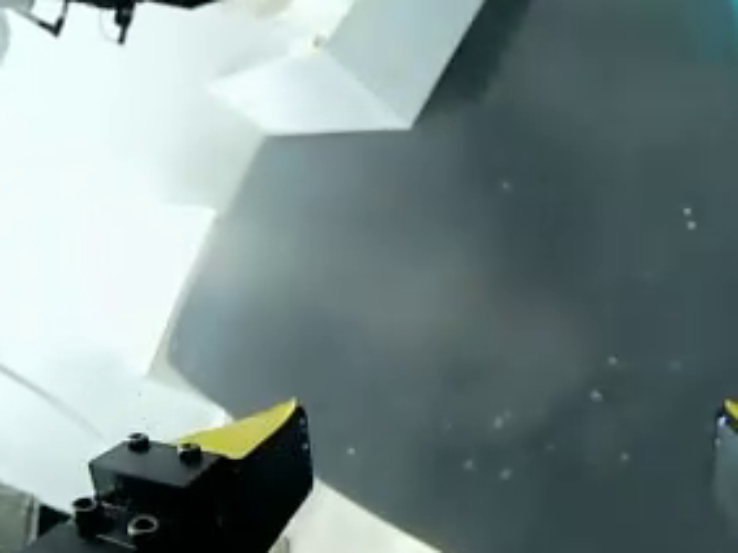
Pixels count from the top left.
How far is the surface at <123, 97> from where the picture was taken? 152.5 cm
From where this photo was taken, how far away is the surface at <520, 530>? 31.6 cm
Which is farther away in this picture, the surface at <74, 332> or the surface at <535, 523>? the surface at <74, 332>
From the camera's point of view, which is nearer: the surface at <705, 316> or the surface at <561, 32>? the surface at <705, 316>
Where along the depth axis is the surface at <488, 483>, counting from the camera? 34.7 cm
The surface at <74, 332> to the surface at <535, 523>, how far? 161.8 cm
